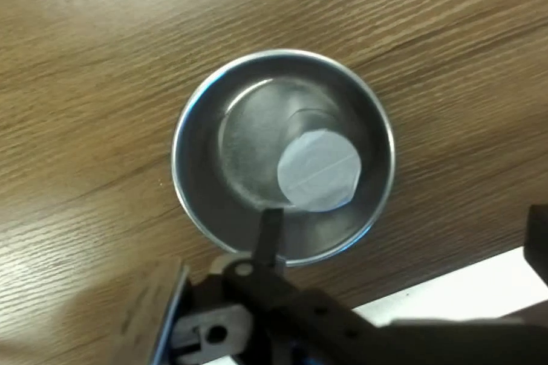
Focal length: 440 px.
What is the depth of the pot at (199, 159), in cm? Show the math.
Physical size ≈ 13.1 cm
Edge pixels: (175, 129), (393, 181)
Size in the image = √((393 - 175)² + (181 - 129)²) = 224 px
Depth = focal length × physical size / size in the image = 440 × 13.1 / 224 = 25.7 cm
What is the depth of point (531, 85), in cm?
28.0
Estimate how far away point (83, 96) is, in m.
0.263
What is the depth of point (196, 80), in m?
0.264
